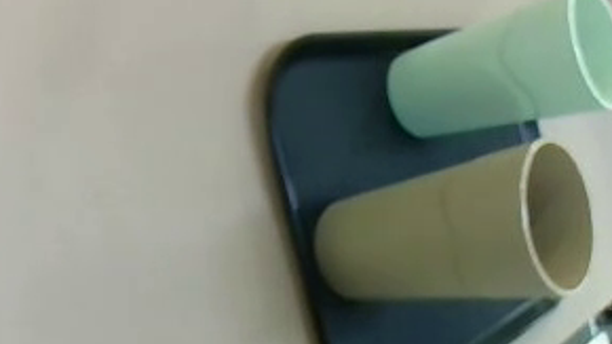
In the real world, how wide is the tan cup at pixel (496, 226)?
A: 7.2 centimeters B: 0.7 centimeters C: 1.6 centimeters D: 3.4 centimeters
A: 7.2 centimeters
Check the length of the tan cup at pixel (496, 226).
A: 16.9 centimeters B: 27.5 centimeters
A: 16.9 centimeters
